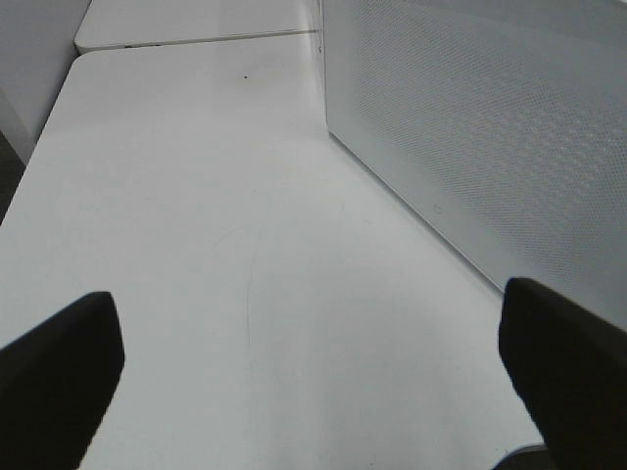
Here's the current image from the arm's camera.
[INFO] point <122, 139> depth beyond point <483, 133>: 231 millimetres.
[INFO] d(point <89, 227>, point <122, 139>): 133 millimetres.
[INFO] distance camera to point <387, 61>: 396 millimetres.
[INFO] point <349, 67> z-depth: 450 millimetres.
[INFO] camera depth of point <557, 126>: 282 millimetres.
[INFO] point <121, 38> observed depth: 715 millimetres.
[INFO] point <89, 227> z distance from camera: 479 millimetres.
